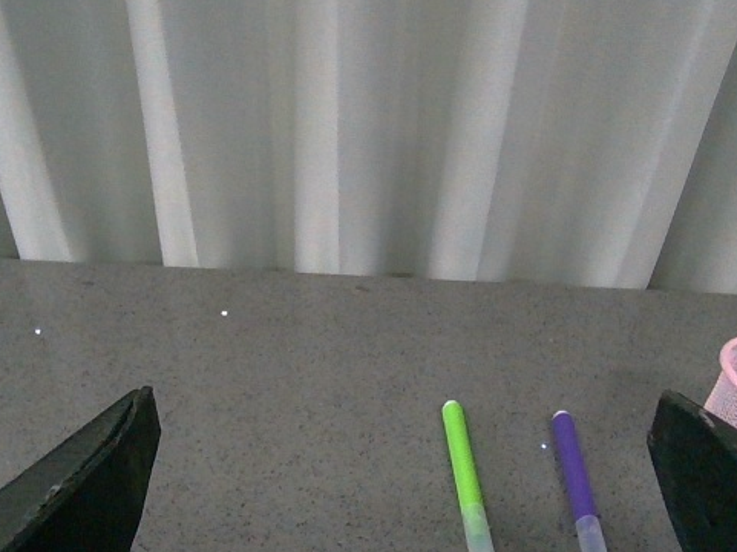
[request] Do we move right or left to line up with the green marker at (x=463, y=469)?
[1] right
[2] left
[reply] [1]
[request] How far should the end effector advance along its axis to be level with the green marker at (x=463, y=469)?
[1] 35.3 centimetres
[2] 55.9 centimetres
[3] 22.2 centimetres
[reply] [3]
